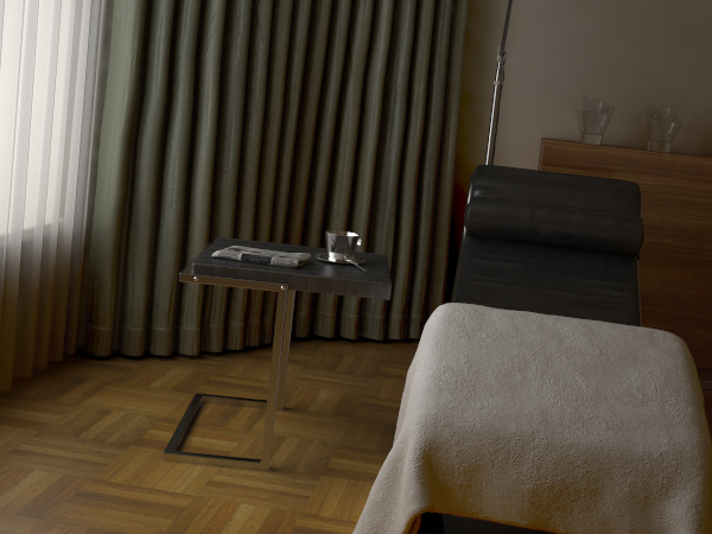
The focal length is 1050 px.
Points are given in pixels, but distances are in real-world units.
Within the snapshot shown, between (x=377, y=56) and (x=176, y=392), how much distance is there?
155 cm

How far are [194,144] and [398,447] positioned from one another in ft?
5.90

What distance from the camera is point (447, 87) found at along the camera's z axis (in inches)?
169

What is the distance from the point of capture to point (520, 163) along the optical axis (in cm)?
452

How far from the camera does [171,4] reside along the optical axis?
3.46 meters

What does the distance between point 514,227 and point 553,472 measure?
1.39 meters

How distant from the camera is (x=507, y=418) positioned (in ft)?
7.06

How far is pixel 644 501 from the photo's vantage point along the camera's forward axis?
206 centimetres

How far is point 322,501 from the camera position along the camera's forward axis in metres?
2.61

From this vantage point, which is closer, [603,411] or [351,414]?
[603,411]

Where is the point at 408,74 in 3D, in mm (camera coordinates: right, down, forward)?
(210, -768, 4131)

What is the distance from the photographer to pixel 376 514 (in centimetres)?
218

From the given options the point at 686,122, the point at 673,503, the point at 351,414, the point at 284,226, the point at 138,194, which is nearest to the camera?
the point at 673,503

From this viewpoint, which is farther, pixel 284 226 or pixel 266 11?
pixel 284 226

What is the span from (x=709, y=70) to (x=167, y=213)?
2.34m

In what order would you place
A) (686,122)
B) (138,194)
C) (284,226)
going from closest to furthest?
(138,194)
(284,226)
(686,122)

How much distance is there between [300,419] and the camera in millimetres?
3217

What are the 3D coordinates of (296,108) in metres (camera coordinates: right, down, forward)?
(-0.22, -0.59, 3.87)

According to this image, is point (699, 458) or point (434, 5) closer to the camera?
point (699, 458)

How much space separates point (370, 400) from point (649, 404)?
141 cm

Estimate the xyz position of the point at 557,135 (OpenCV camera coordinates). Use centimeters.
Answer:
(87, -57, 448)

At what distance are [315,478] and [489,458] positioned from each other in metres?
0.76

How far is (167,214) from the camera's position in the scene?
11.9 feet
